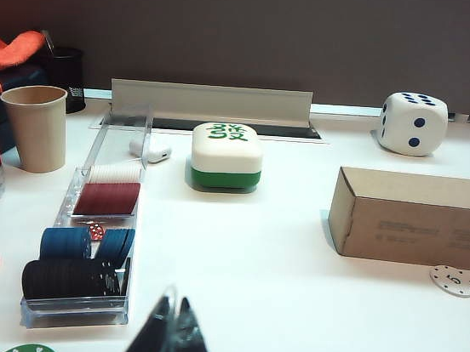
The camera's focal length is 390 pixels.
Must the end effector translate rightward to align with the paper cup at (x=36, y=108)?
no
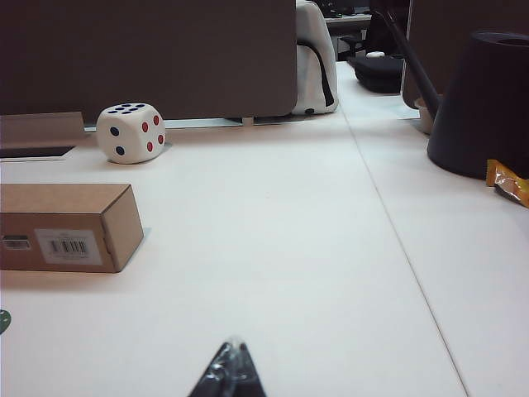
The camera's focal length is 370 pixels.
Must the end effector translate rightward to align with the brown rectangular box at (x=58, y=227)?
no
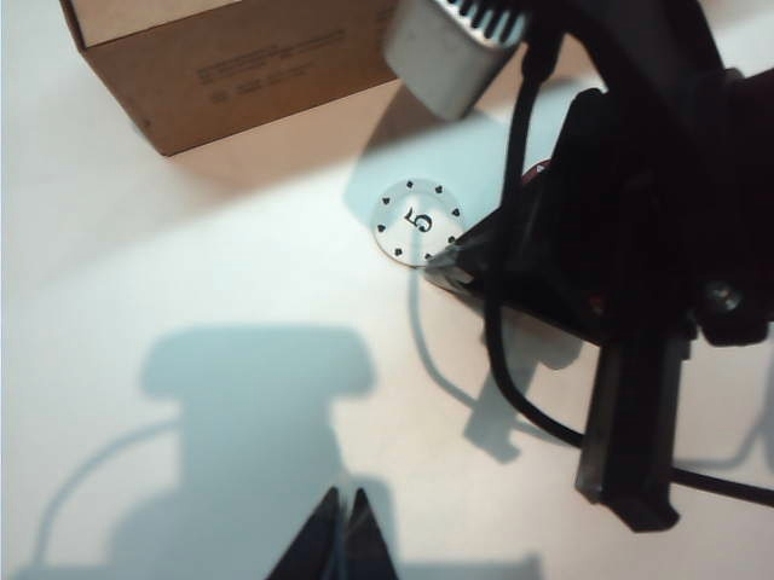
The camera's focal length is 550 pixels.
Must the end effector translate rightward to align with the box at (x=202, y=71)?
no
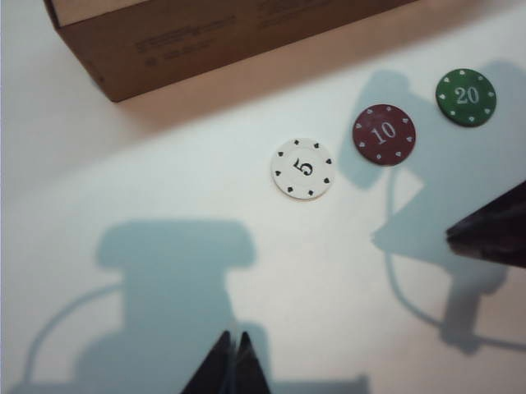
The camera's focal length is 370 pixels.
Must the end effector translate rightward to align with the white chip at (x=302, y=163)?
yes
